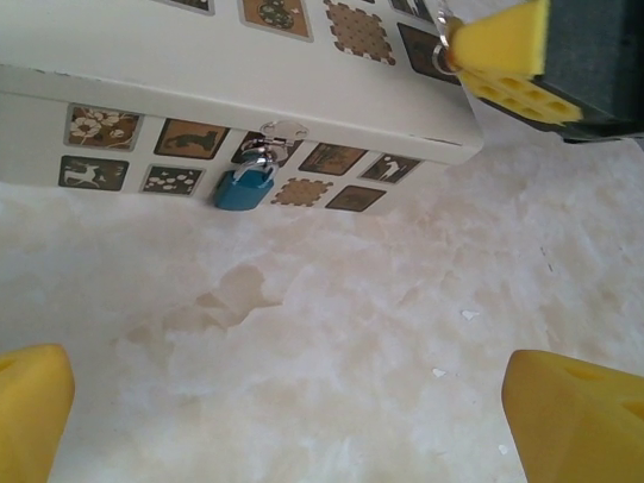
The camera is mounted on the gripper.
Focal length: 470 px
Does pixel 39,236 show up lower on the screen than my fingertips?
no

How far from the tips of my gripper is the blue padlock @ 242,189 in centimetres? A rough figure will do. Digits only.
15

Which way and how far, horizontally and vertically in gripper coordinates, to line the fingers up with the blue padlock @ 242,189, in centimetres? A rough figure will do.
2 to the left and 3 down

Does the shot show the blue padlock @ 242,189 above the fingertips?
yes

